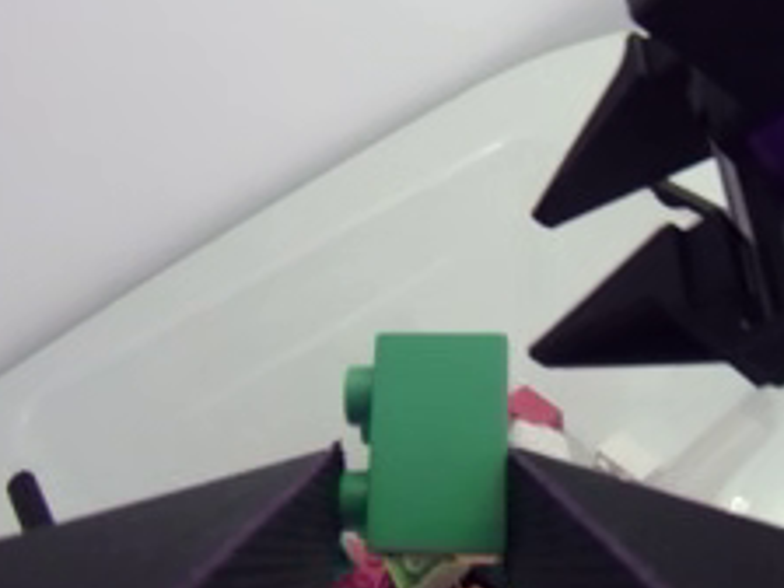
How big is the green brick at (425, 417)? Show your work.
Actual size ≈ 2.9 cm
Endpoints: (425, 334), (425, 551)
Apparent size = 551 - 334 = 217 px
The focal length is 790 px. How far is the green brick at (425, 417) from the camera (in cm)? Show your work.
Distance from the camera = focal length · actual size / apparent size = 790 · 2.9 / 217 = 10.6 cm
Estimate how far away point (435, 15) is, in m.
0.75
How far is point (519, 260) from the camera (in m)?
0.41
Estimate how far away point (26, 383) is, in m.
0.55
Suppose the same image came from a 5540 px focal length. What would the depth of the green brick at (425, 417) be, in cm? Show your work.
Distance from the camera = focal length · actual size / apparent size = 5540 · 2.9 / 217 = 74.0 cm
